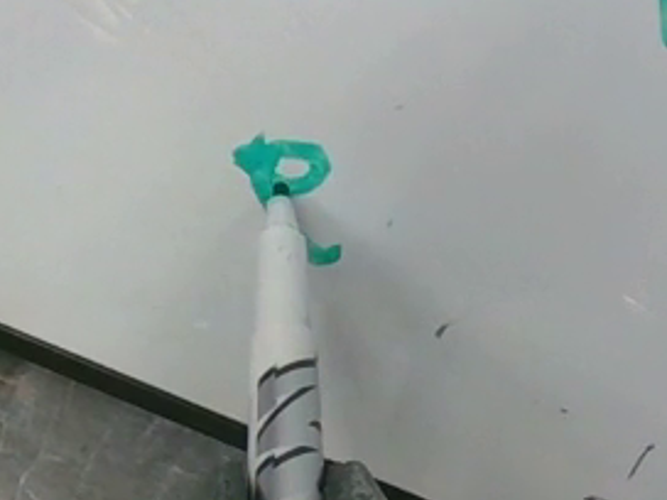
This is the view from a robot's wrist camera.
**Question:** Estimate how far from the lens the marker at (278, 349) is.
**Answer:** About 15.0 cm.

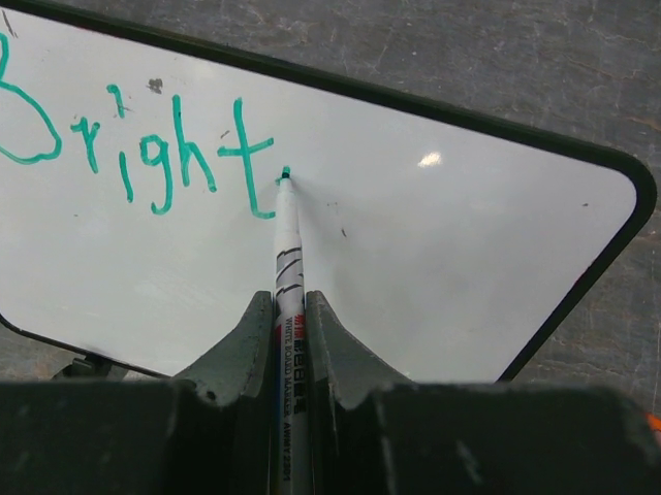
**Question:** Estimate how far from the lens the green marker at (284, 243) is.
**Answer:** About 15.0 cm.

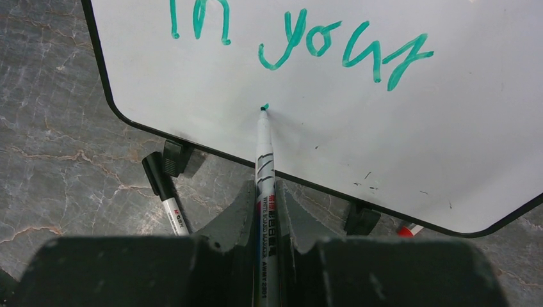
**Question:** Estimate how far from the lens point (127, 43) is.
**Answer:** About 17.0 cm.

